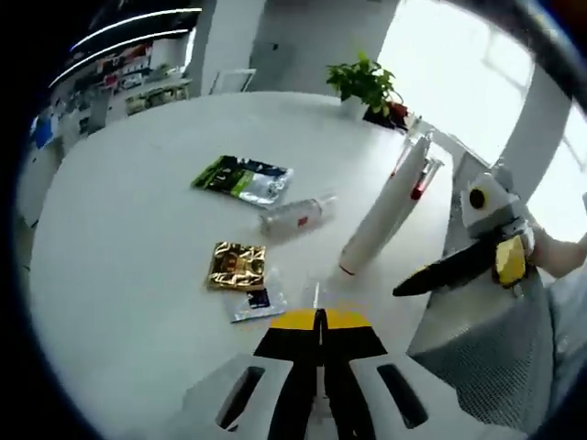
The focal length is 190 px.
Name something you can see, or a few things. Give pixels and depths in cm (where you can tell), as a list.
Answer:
- potted plant (367, 81): 70.3 cm
- white tube (378, 225): 16.0 cm
- gold sachet (237, 264): 20.6 cm
- mesh chair (486, 367)
- green sachet (243, 178): 31.8 cm
- small dark-printed sachet (258, 302): 18.3 cm

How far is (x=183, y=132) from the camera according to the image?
43.1cm

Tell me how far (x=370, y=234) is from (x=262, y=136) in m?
0.432

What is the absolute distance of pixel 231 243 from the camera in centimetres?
22.7

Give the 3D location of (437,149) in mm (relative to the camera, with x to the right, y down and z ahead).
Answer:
(836, -502, 1035)

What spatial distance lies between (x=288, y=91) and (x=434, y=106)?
1.943m

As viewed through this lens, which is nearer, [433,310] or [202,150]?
[433,310]

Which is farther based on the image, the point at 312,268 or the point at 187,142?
the point at 187,142

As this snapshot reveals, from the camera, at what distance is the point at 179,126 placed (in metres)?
0.457

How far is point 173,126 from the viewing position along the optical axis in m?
0.456

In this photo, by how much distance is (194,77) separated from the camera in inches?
62.36

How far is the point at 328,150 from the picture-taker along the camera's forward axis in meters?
0.482

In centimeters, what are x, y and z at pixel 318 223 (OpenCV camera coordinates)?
(1.0, -0.2, 28.7)

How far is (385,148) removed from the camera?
2.103ft

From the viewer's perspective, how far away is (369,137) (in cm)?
67.8

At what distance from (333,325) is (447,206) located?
0.525 metres

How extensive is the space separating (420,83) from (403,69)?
262 millimetres

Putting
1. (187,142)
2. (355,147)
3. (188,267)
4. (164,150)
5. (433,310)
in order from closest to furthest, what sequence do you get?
(188,267), (433,310), (164,150), (187,142), (355,147)
